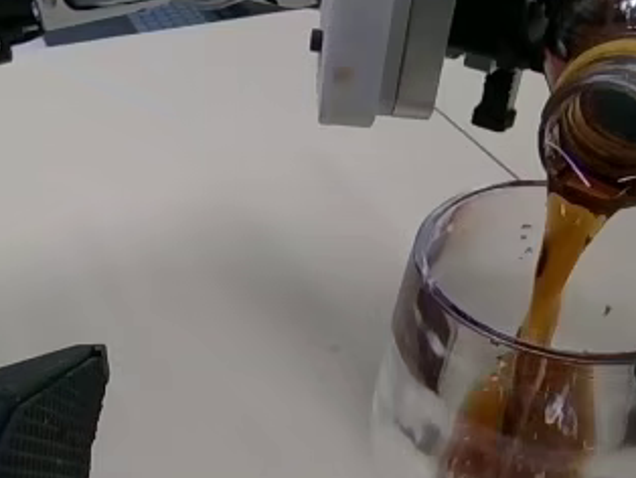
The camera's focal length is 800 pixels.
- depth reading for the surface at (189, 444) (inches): 12.2
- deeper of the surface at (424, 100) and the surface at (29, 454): surface at (424, 100)
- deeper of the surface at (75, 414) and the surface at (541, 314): surface at (541, 314)
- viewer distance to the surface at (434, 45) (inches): 7.5
